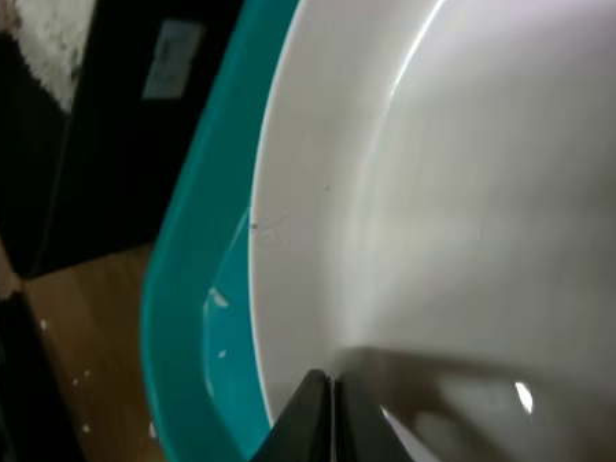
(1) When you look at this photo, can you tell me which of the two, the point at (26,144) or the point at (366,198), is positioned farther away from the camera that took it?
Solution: the point at (26,144)
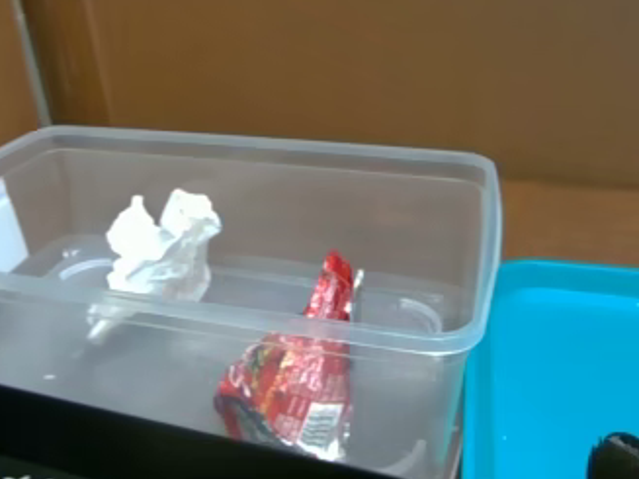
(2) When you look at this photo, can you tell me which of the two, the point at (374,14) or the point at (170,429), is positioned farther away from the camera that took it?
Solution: the point at (374,14)
